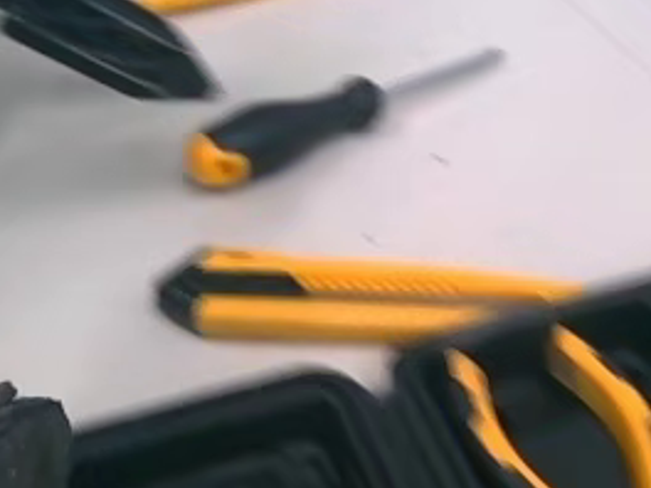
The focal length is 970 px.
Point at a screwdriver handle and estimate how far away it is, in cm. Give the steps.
Pixel: (260, 139)
Endpoints: (273, 103), (298, 157)
Span in pixels = sqrt((298 - 273)^2 + (157 - 103)^2) = 60 px
Actual span: about 2.2 cm
Depth = focal length * actual span / span in pixels = 970 * 2.2 / 60 = 35.6 cm
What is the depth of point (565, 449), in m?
0.255
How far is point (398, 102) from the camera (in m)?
0.405
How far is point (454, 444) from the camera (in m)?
0.245
